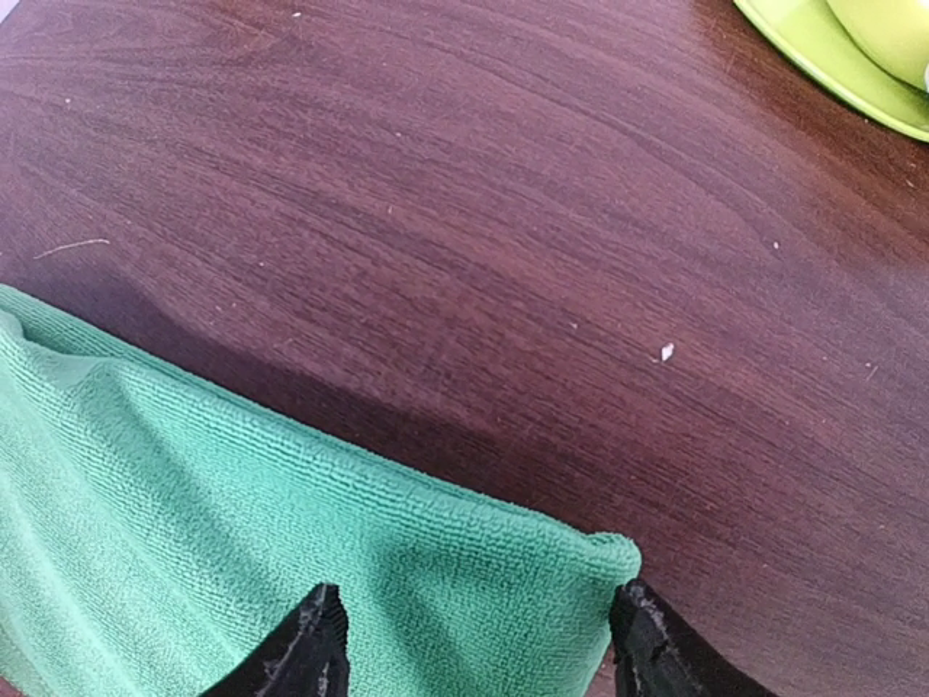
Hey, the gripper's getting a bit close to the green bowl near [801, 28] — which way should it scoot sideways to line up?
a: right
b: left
a
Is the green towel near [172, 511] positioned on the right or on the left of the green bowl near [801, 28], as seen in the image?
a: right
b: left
b
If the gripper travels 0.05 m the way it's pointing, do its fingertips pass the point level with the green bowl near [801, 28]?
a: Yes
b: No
b
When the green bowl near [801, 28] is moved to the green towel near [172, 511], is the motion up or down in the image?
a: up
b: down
b
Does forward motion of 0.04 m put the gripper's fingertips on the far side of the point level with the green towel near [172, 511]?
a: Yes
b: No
a
